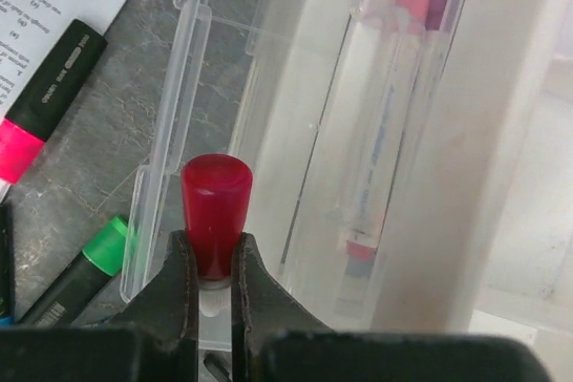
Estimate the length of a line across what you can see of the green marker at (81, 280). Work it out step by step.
Physical size ≈ 2.7 cm
Edge pixels: (66, 266), (96, 294)
Size in the image = √((96 − 66)² + (294 − 266)²) = 41 px
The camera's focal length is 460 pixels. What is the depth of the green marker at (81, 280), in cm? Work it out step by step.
Distance = focal length × physical size ÷ size in the image = 460 × 2.7 ÷ 41 = 30.3 cm
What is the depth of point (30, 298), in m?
0.30
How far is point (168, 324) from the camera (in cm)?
7.7
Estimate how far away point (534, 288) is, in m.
0.14
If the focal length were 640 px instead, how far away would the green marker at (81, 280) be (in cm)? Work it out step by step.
Distance = focal length × physical size ÷ size in the image = 640 × 2.7 ÷ 41 = 42.1 cm
